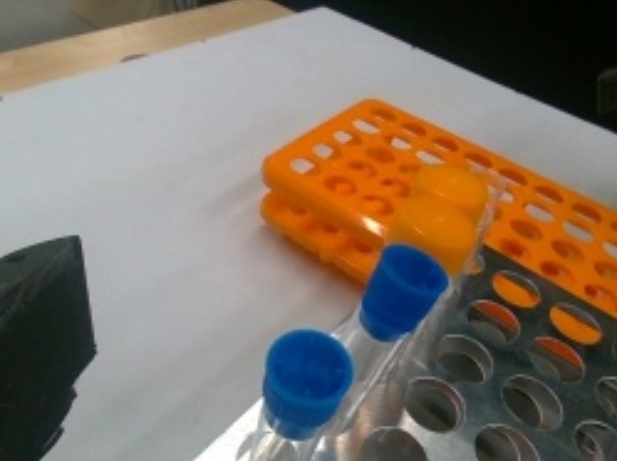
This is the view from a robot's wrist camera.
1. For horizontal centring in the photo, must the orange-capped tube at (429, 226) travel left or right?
left
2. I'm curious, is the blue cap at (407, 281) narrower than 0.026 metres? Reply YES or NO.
YES
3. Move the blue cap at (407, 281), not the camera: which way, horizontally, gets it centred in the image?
left
